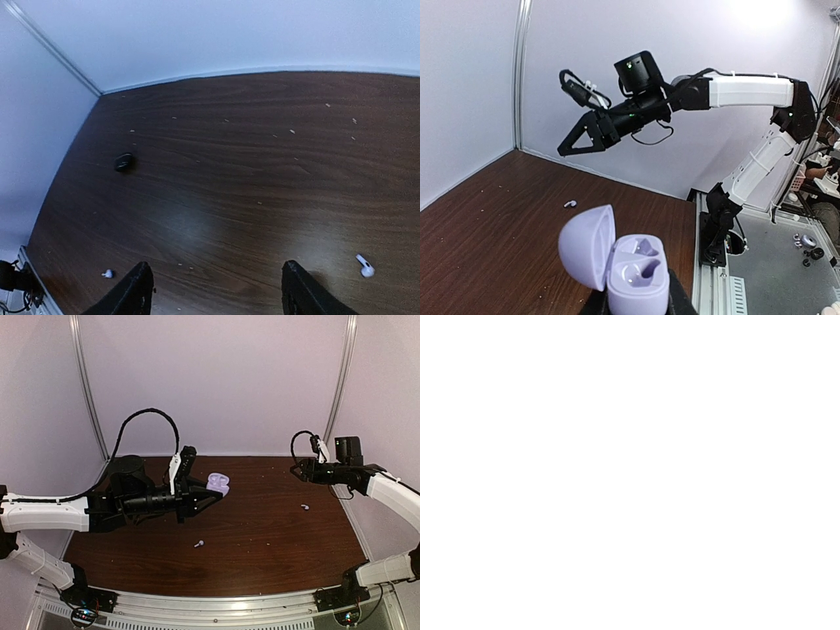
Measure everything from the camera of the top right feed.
1. From the camera's viewpoint, is the spot at x=804, y=134 closer in than the spot at x=659, y=298? Answer yes or no.
No.
2. Quick one: how much further out is the spot at x=726, y=244 than the spot at x=776, y=144?
Roughly 0.142 m.
3. Estimate depth: the case at x=633, y=276.
Roughly 0.067 m.
4. Depth to the spot at x=704, y=169, please.
Roughly 0.695 m.
5. The case at x=633, y=276 from the spot at x=804, y=134, distance?
Roughly 0.450 m.
